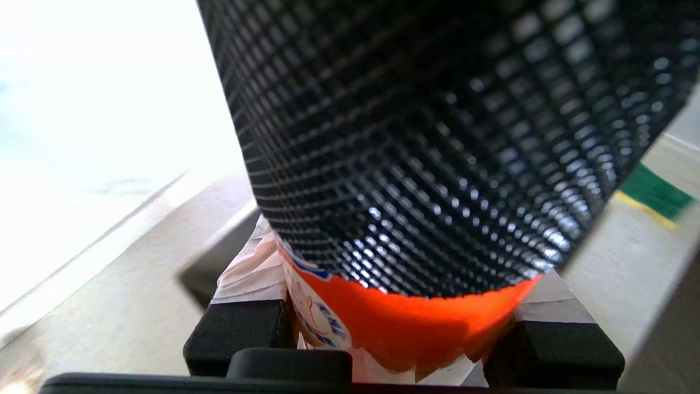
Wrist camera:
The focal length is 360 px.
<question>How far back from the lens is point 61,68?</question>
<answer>365 millimeters.</answer>
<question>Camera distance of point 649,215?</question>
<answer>497 millimeters.</answer>
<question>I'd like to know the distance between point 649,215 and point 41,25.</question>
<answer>754 millimeters.</answer>
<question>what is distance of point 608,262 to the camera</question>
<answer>471 millimeters.</answer>
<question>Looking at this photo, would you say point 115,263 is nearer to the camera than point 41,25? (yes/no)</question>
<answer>No.</answer>
